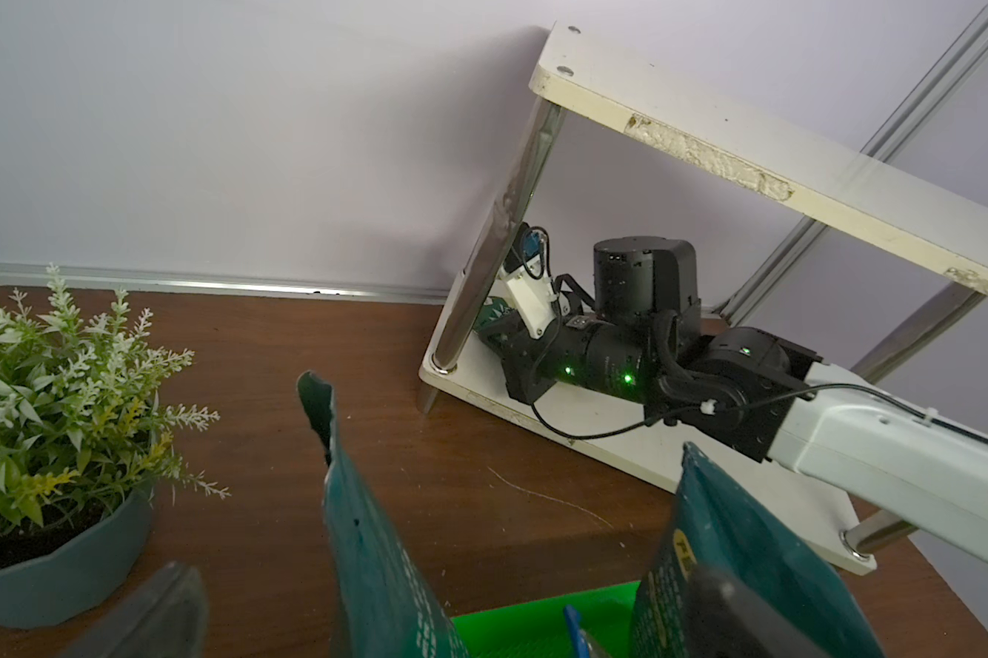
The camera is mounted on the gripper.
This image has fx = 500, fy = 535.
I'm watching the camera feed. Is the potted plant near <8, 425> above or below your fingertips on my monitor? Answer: Above.
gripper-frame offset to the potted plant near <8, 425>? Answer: 20.1 cm left, 7.1 cm down, 12.0 cm forward.
